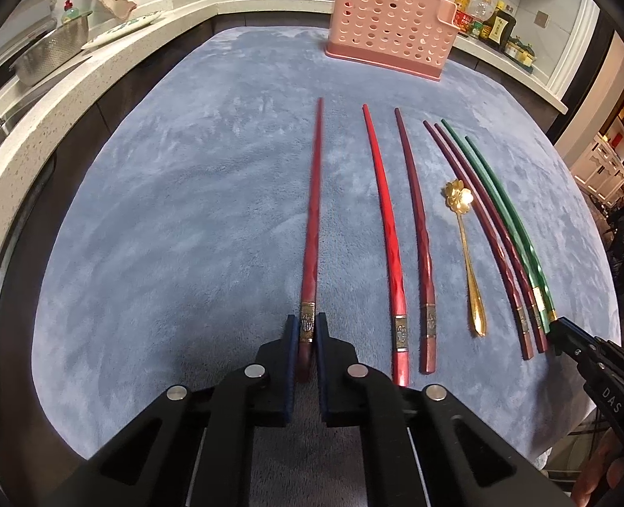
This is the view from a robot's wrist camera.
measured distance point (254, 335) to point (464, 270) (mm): 137
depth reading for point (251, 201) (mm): 156
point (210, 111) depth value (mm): 199
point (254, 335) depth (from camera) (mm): 122
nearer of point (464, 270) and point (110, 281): point (110, 281)
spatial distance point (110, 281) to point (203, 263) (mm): 67
